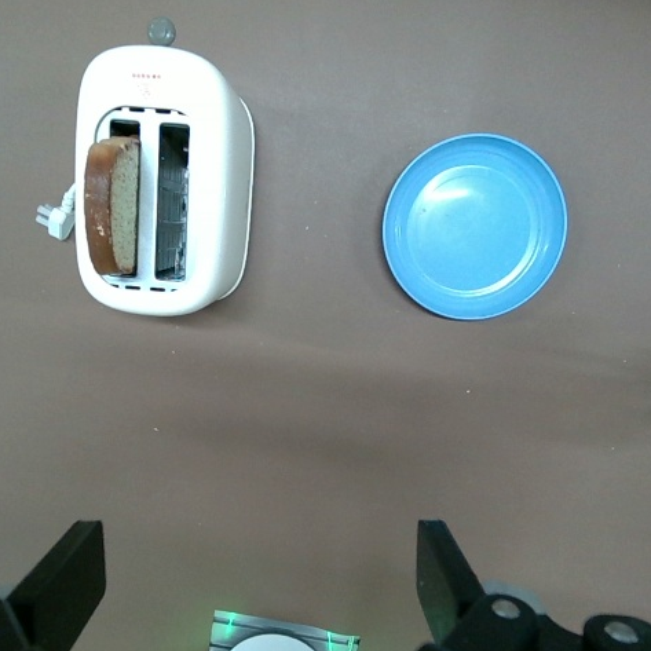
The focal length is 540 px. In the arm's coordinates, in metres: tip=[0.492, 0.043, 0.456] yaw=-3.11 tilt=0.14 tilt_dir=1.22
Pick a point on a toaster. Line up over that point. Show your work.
Toaster: at (156, 94)
Where the gripper would land: (307, 299)
Error right in the picture ≈ -0.114 m
Error up in the picture ≈ 0.194 m
Picture right, in the arm's axes = (cos(yaw), sin(yaw)) = (cos(-3.11), sin(-3.11)) = (-1.000, -0.032)
Picture up, in the arm's axes = (-sin(yaw), cos(yaw)) = (0.032, -1.000)
Move = error right · picture right + error up · picture up = -0.114 · (-1.000, -0.032) + 0.194 · (0.032, -1.000) = (0.120, -0.190) m
Goal = tip + move = (0.492, 0.043) + (0.120, -0.190) = (0.612, -0.147) m
Distance to move = √(0.120² + (-0.190)²) = 0.225 m
Lined up before the move (within 0.02 m)? 0.225 ≥ 0.02, so no
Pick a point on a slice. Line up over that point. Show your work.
Slice: at (113, 158)
Where the gripper would land: (307, 299)
Error right in the picture ≈ -0.133 m
Error up in the picture ≈ 0.138 m
Picture right, in the arm's axes = (cos(yaw), sin(yaw)) = (cos(-3.11), sin(-3.11)) = (-1.000, -0.032)
Picture up, in the arm's axes = (-sin(yaw), cos(yaw)) = (0.032, -1.000)
Move = error right · picture right + error up · picture up = -0.133 · (-1.000, -0.032) + 0.138 · (0.032, -1.000) = (0.137, -0.134) m
Goal = tip + move = (0.492, 0.043) + (0.137, -0.134) = (0.629, -0.091) m
Distance to move = √(0.137² + (-0.134)²) = 0.192 m
Lined up before the move (within 0.02 m)? 0.192 ≥ 0.02, so no
